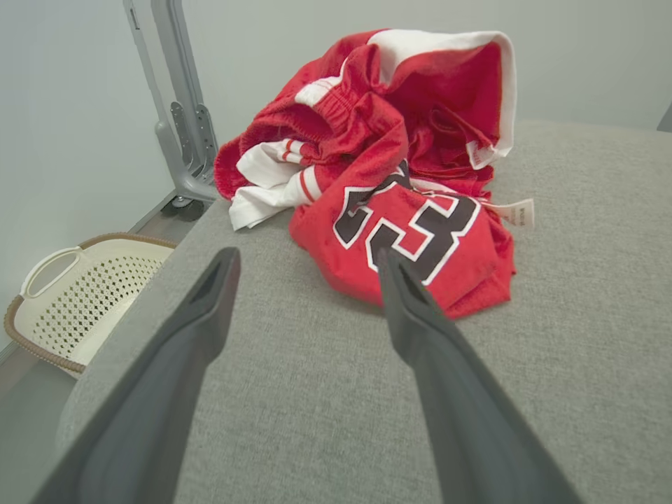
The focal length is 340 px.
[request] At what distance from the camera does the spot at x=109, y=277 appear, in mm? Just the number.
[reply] 613
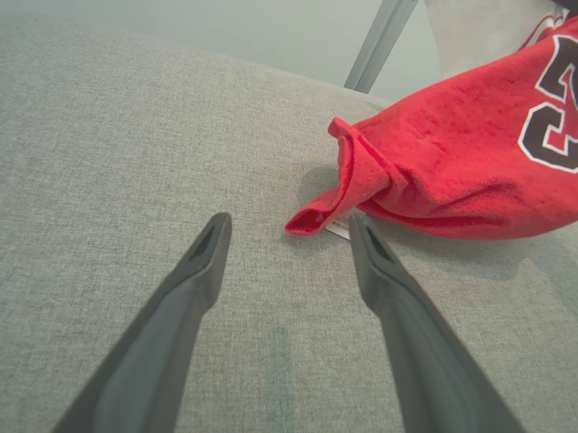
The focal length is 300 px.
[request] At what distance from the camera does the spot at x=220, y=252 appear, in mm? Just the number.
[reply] 89
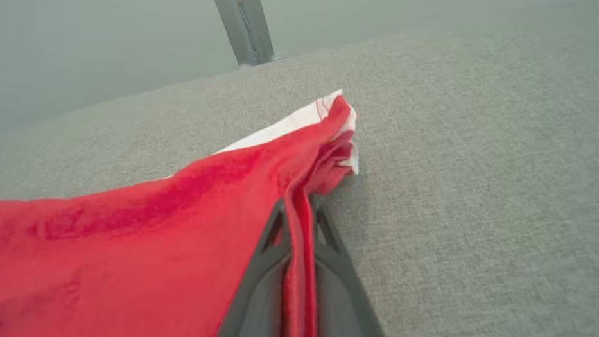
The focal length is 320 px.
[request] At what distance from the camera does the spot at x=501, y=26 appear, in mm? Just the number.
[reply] 279
